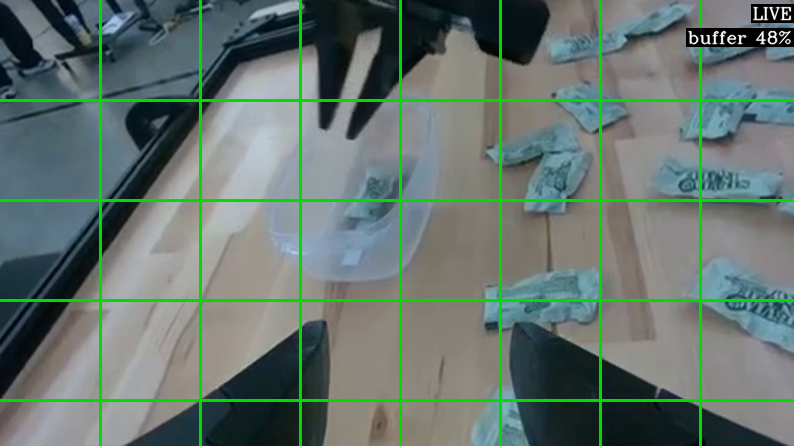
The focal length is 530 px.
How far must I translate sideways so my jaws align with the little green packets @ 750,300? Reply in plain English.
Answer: The lateral shift required before the jaws line up with the little green packets @ 750,300 is 16 cm to the right.
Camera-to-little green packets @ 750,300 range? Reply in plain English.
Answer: The little green packets @ 750,300 lie at roughly 23 cm from the camera.
